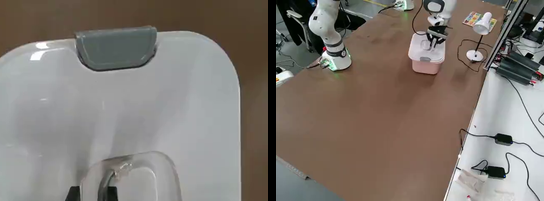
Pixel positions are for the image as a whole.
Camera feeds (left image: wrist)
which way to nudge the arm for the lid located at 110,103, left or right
right
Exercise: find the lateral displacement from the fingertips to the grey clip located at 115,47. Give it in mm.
16 millimetres right
